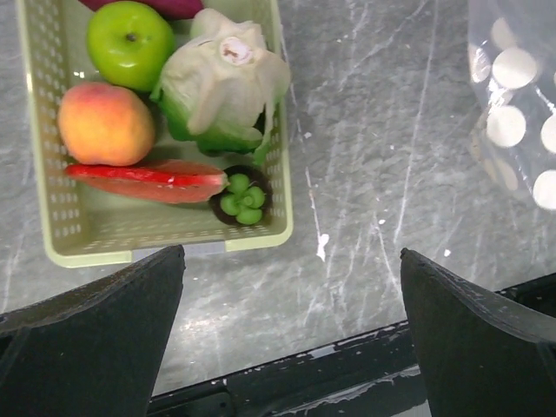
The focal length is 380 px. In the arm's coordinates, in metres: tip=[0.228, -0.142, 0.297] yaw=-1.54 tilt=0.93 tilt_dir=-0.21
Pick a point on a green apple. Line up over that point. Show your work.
Green apple: pixel (129, 32)
Spot straight below the gripper: (228, 228)
Error right in the image ≈ -0.091 m
Error up in the image ≈ 0.173 m
Image right, in the arm's axes = (cos(yaw), sin(yaw)) = (cos(-1.54), sin(-1.54)) = (0.031, -1.000)
Image up, in the arm's axes = (-sin(yaw), cos(yaw)) = (1.000, 0.031)
Move = error right × image right + error up × image up = -0.091 × (0.031, -1.000) + 0.173 × (1.000, 0.031) = (0.170, 0.096) m
New position = tip + move = (0.228, -0.142) + (0.170, 0.096) = (0.398, -0.046) m
Length of the move = √(0.170² + 0.096²) = 0.195 m
Already lined up (within 0.02 m)? 0.195 ≥ 0.02, so no
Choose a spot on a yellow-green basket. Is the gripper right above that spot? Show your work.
Yellow-green basket: pixel (103, 229)
Spot straight below the gripper: (228, 228)
Error right in the image ≈ -0.124 m
Error up in the image ≈ -0.002 m
Image right, in the arm's axes = (cos(yaw), sin(yaw)) = (cos(-1.54), sin(-1.54)) = (0.031, -1.000)
Image up, in the arm's axes = (-sin(yaw), cos(yaw)) = (1.000, 0.031)
Move = error right × image right + error up × image up = -0.124 × (0.031, -1.000) + (-0.002) × (1.000, 0.031) = (-0.006, 0.124) m
New position = tip + move = (0.228, -0.142) + (-0.006, 0.124) = (0.222, -0.018) m
Length of the move = √((-0.006)² + 0.124²) = 0.124 m
Lined up (within 0.02 m)? 0.124 ≥ 0.02, so no
